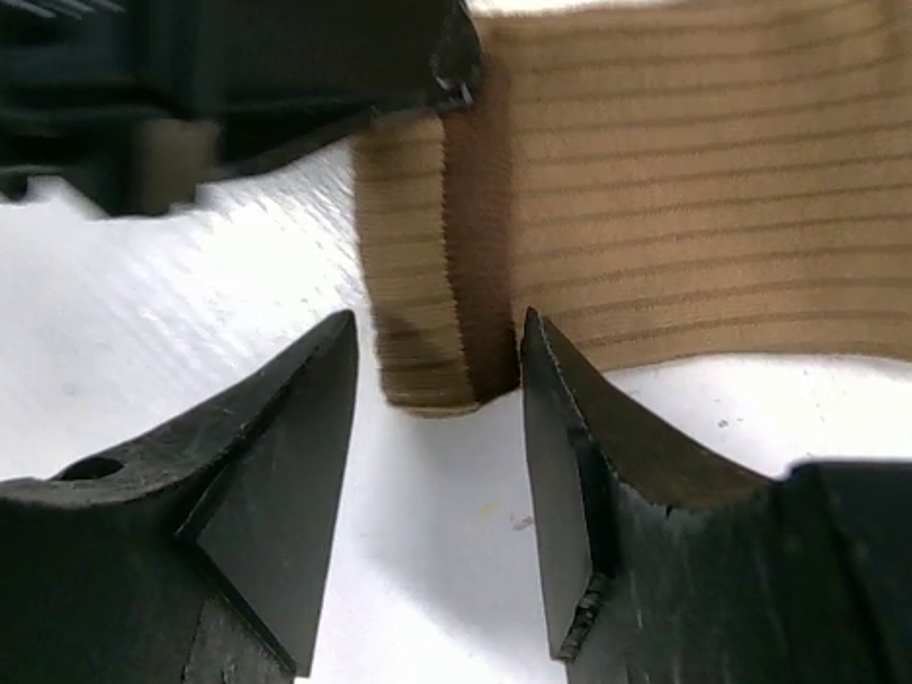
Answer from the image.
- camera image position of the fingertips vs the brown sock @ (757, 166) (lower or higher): lower
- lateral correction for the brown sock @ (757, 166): right by 67 millimeters
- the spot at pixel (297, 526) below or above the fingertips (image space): below
